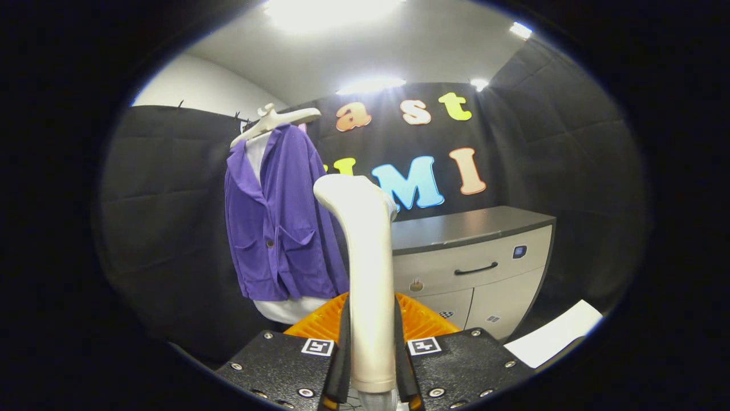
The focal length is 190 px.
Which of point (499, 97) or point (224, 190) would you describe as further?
point (499, 97)

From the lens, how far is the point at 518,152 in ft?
2.38

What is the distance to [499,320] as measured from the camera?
36.2 centimetres

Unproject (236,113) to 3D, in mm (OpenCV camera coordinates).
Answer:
(-1182, -997, 1087)

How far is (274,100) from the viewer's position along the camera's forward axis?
7.765 feet

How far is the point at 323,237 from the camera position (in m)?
0.47

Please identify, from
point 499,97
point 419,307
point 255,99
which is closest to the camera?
point 419,307

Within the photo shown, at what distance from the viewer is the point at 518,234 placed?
1.130 ft

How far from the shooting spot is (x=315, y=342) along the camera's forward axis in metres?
0.06

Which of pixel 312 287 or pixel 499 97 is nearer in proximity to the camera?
pixel 312 287

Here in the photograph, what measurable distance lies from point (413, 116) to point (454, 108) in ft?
0.96

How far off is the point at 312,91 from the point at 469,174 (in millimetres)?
3229

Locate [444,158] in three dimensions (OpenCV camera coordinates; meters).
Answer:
(0.405, -0.341, 0.937)

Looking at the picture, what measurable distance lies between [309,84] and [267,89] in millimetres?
743

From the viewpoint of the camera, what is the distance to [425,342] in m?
0.06

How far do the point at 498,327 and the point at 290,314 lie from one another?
0.64 m

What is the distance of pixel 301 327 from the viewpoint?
7.8 cm
